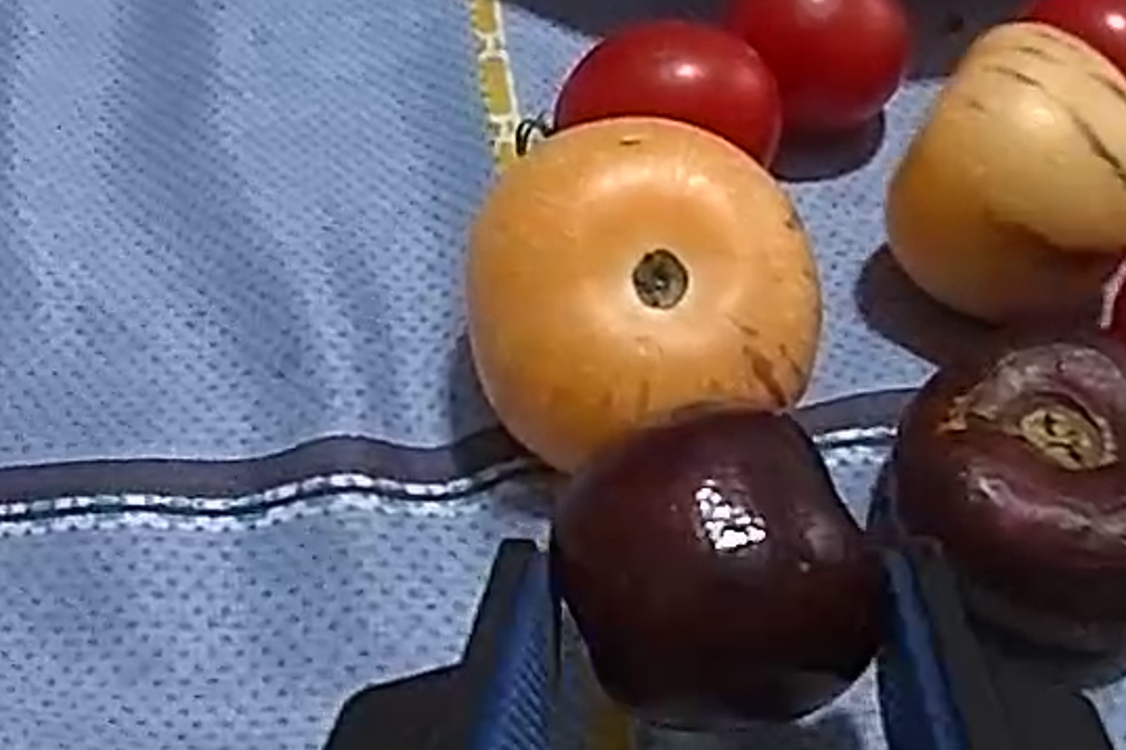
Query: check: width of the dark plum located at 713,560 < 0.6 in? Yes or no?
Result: No.
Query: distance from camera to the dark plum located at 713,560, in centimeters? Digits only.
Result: 11
